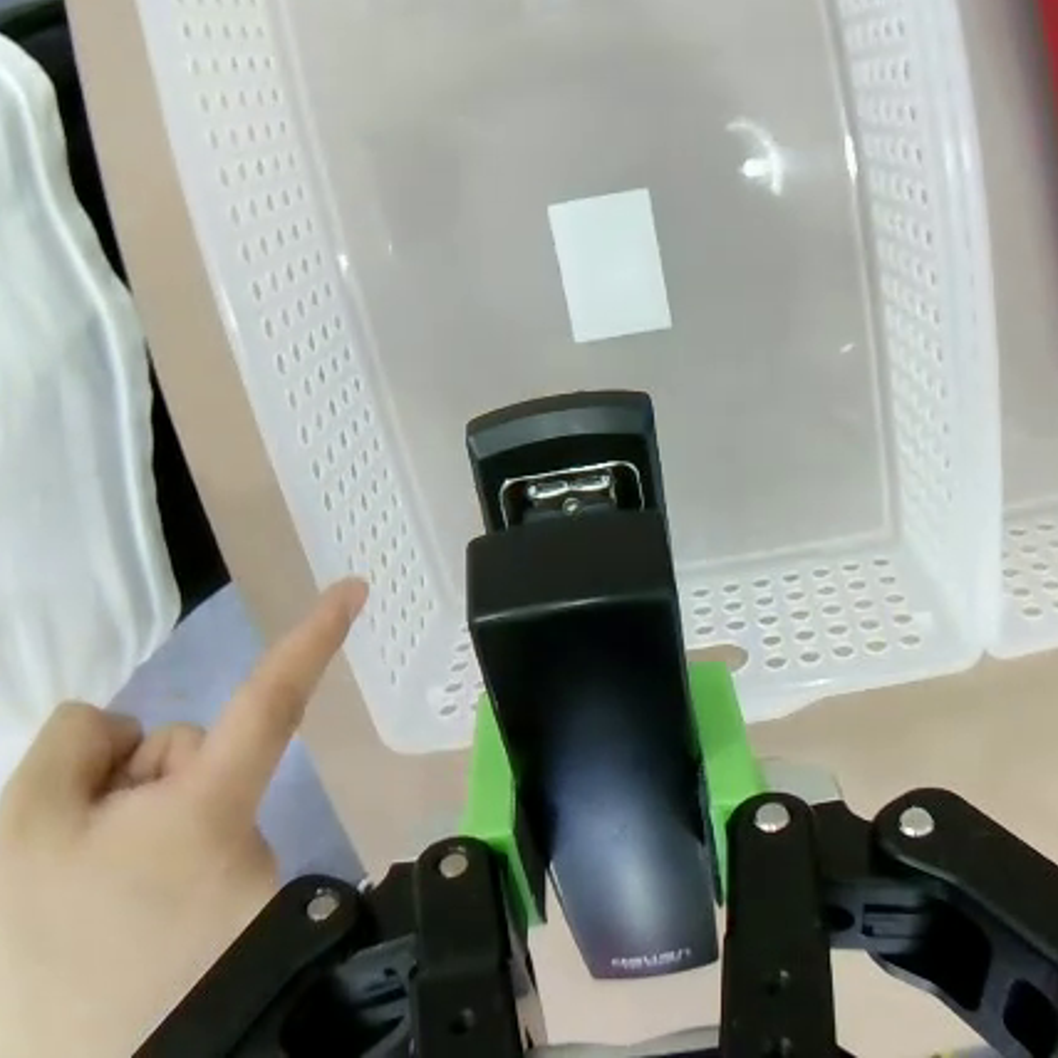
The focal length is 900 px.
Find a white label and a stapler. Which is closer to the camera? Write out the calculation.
White label: at (608, 266), depth ≈ 30.1 cm
Stapler: at (576, 687), depth ≈ 11.4 cm
Comparison: 11.4 < 30.1
Closer: stapler
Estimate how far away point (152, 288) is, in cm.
30.2
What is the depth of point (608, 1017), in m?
0.43
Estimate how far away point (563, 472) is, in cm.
14.4
